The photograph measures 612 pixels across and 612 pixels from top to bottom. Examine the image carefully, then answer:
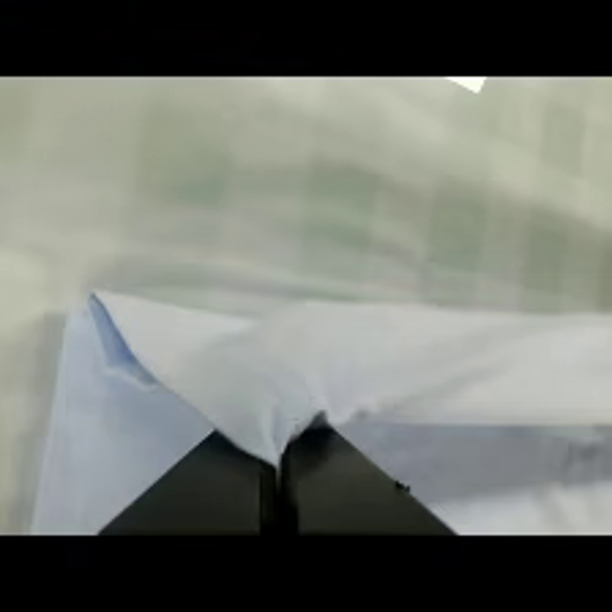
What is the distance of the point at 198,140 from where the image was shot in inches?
9.46

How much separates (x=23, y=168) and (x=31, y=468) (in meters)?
0.098

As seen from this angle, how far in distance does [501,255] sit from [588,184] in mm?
81

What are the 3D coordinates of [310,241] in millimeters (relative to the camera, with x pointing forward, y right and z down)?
(271, 10, -31)

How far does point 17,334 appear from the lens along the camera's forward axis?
0.211 m

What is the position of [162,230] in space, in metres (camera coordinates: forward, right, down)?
(0.236, -0.044, -0.031)

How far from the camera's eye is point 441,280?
12.36 inches

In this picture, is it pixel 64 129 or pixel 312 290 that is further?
pixel 312 290

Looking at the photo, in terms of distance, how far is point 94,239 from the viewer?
0.222 meters

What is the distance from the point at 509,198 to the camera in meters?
0.332

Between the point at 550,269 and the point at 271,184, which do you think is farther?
the point at 550,269

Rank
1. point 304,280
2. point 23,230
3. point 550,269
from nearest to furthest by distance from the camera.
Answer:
point 23,230 → point 304,280 → point 550,269

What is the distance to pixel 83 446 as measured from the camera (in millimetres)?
222

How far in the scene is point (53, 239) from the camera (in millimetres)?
214

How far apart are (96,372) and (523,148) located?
24.0 centimetres

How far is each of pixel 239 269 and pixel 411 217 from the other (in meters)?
0.092

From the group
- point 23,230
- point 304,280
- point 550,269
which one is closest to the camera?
point 23,230

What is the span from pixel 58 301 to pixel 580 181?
11.33 inches

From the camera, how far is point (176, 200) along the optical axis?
23.8 cm

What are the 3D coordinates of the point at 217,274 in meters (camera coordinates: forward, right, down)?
(0.249, -0.026, -0.016)

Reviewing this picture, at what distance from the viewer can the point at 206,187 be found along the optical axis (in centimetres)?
24.4

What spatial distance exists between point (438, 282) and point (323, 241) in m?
0.070

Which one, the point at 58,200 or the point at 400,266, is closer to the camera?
the point at 58,200
